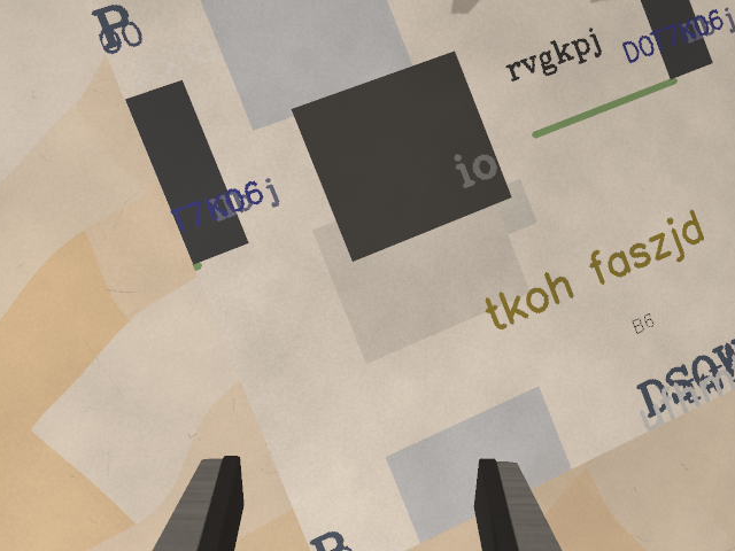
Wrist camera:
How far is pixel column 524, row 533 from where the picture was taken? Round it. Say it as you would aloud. eight centimetres
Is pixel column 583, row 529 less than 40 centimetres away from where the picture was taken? yes
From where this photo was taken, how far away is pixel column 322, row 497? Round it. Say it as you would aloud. twenty-one centimetres
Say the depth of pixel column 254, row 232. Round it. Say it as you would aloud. twenty centimetres
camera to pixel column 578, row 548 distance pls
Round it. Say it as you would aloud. twenty-two centimetres
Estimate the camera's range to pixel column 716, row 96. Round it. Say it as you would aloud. twenty-three centimetres
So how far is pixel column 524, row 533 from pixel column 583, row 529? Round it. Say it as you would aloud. sixteen centimetres
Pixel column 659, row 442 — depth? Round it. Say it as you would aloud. twenty-three centimetres
